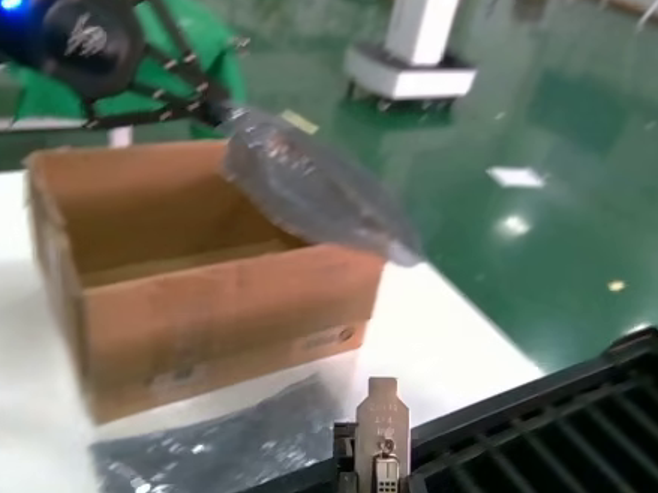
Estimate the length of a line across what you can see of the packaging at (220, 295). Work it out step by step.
Actual span ~ 28.8 cm
Edges: (176, 143), (245, 378)
Span in the image = sqrt((245 - 176)**2 + (378 - 143)**2) = 245 px
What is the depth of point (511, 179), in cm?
286.8
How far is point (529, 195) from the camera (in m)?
2.739
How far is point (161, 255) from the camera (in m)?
0.768
